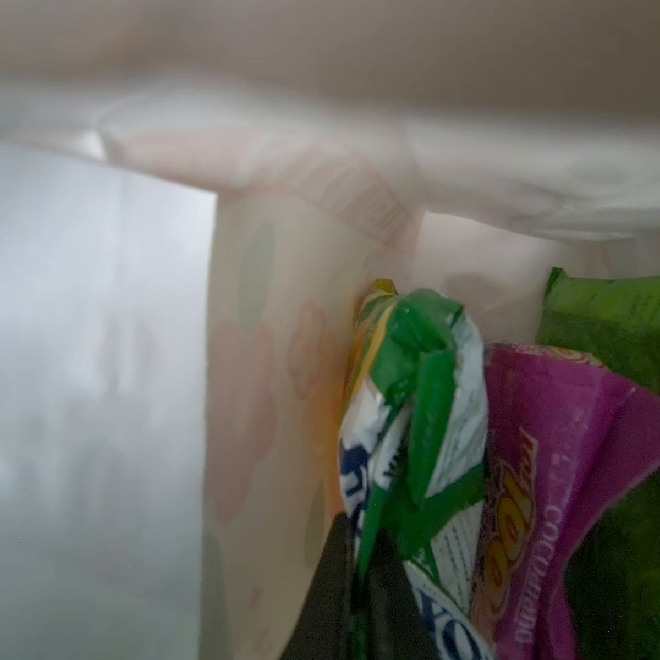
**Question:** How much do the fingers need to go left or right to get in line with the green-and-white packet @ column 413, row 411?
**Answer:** 0.5 inches to the right.

